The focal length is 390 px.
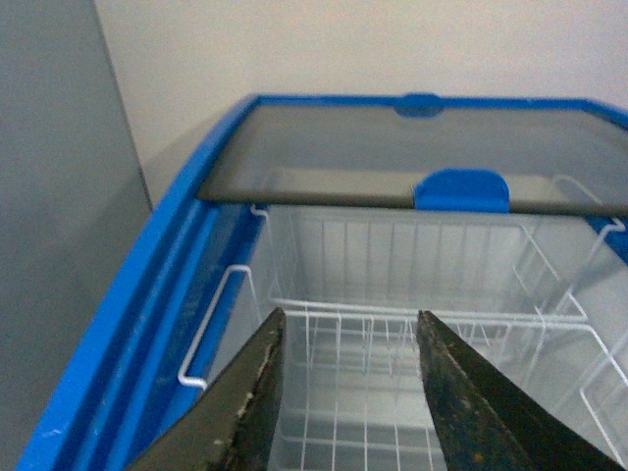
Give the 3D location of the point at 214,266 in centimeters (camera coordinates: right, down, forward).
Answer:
(-8.9, 2.3, 35.3)

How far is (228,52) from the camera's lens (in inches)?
22.88

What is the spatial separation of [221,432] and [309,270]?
0.642 meters

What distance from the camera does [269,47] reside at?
577mm

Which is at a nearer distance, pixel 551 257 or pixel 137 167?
pixel 551 257

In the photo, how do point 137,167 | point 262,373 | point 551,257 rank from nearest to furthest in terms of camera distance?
point 262,373, point 551,257, point 137,167

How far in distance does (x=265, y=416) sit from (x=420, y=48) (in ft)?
1.992

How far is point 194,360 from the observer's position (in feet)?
0.952

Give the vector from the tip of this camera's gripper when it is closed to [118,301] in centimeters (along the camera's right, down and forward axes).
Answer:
(-13.5, 1.8, 15.1)

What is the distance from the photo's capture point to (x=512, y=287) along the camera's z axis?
0.657 metres

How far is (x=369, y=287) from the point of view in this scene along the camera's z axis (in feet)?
2.409

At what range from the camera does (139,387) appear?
0.243m

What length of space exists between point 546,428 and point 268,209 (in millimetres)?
437

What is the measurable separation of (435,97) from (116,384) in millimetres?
548

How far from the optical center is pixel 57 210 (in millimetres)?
498

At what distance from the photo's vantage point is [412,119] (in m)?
0.544

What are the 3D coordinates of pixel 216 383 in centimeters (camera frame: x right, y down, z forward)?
(-1.8, 2.6, 7.1)

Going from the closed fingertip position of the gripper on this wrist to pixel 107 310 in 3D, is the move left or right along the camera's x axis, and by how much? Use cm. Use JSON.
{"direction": "left", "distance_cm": 14.0}

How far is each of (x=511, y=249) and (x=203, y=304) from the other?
0.534m

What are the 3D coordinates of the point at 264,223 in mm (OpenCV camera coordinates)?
(-57, -21, 461)

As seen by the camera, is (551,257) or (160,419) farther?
(551,257)

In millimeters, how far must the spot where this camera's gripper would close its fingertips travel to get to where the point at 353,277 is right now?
628

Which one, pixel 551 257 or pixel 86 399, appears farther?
pixel 551 257

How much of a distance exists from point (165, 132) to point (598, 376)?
68.8cm

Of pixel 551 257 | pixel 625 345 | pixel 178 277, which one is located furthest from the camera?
pixel 551 257

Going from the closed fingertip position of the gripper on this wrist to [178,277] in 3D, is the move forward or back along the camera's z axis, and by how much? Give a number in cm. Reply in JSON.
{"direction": "forward", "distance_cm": 19.8}

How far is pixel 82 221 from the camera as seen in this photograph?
54.6cm
